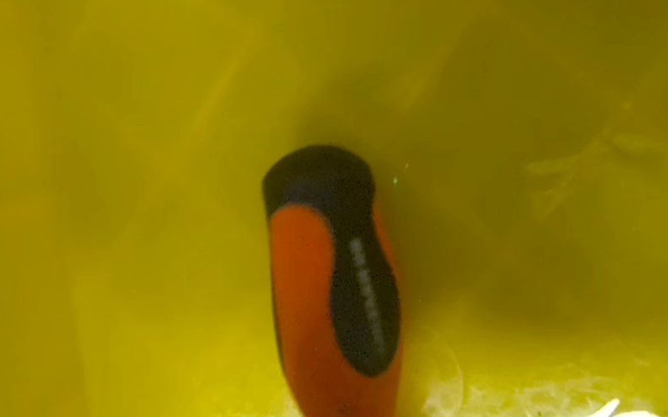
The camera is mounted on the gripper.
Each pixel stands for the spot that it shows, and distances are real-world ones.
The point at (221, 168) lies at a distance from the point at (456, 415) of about 7.1 cm.
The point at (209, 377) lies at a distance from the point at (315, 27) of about 7.7 cm.
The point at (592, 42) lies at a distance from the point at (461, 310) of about 5.7 cm.
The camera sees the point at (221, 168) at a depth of 12.2 cm.
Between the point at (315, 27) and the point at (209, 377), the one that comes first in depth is the point at (315, 27).
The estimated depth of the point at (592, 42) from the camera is 10.2 cm.
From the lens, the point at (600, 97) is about 10.4 cm away.
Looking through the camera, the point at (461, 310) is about 12.0 cm away.
